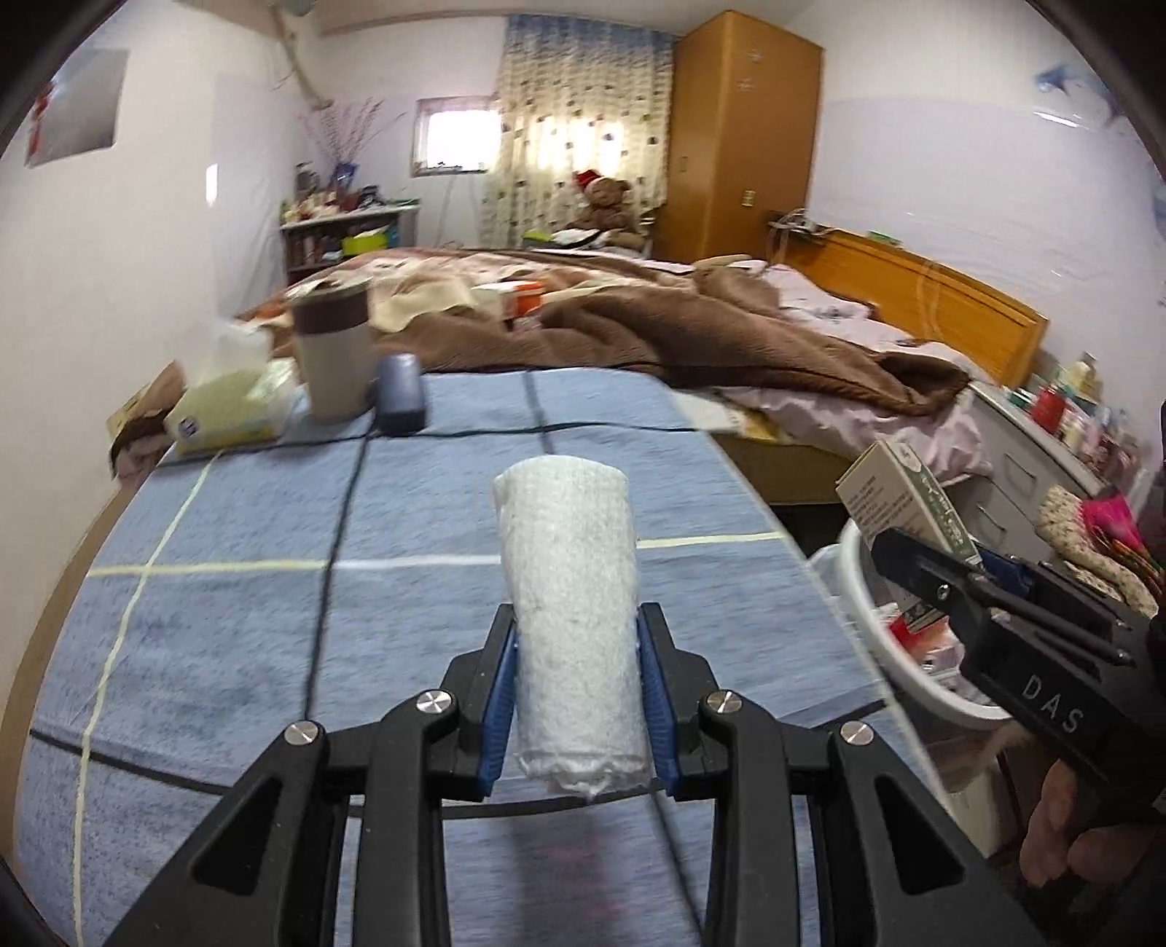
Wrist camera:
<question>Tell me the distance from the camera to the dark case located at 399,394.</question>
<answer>I'd estimate 39.4 cm.</answer>
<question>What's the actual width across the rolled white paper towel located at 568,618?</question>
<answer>I'd say 3.1 cm.</answer>
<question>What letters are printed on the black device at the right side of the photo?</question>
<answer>DAS</answer>
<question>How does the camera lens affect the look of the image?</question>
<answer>The wide-angle lens bends straight lines and leaves the corners dark.</answer>
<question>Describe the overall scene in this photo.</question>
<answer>A black gripper with blue pads holds a white roll over a table covered with a blue, lined cloth. Behind the table is a bedroom with an unmade bed, a tall wooden wardrobe and a curtained window. A white bin and a set of drawers cluttered with bottles are on the right.</answer>
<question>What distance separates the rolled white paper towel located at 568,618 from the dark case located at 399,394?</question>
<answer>About 35.3 cm, straight-line.</answer>
